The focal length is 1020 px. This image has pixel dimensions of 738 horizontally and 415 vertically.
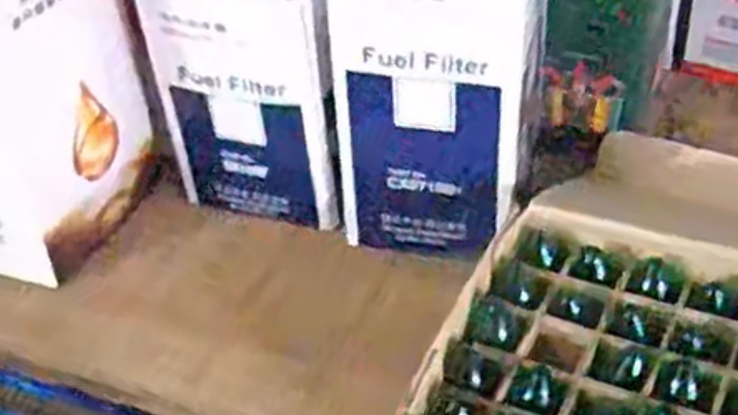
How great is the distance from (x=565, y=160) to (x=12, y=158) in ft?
0.884

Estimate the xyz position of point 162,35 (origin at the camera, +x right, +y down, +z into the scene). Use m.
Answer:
(-0.095, -0.079, 0.483)

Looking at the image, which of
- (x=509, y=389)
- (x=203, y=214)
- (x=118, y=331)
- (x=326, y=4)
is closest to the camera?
(x=509, y=389)

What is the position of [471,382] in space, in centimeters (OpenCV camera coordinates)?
(3.8, 6.6, 37.7)

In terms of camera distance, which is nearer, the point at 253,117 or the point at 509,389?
the point at 509,389

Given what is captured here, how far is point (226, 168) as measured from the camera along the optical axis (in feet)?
1.710

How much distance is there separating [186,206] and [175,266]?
1.59 inches

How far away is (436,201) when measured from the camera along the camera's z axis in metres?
0.491

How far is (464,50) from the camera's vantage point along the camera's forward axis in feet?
1.436

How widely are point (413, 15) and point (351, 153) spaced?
8.4cm

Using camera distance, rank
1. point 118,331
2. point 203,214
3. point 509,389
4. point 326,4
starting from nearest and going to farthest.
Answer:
point 509,389, point 326,4, point 118,331, point 203,214

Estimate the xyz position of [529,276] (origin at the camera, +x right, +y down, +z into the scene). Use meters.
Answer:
(0.067, 0.029, 0.420)

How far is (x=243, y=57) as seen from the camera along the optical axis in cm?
47.8

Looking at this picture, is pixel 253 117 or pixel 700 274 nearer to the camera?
pixel 700 274

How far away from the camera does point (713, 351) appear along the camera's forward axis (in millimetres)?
382

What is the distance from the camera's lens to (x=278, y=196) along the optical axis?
526mm

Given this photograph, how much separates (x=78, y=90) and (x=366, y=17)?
14.9cm

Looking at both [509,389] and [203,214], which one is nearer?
[509,389]

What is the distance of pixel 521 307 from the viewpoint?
0.409 metres

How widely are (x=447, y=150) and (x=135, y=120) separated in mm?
169

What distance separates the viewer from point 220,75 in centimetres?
48.7

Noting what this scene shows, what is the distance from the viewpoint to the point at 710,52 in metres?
0.605

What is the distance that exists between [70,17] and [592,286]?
0.264m
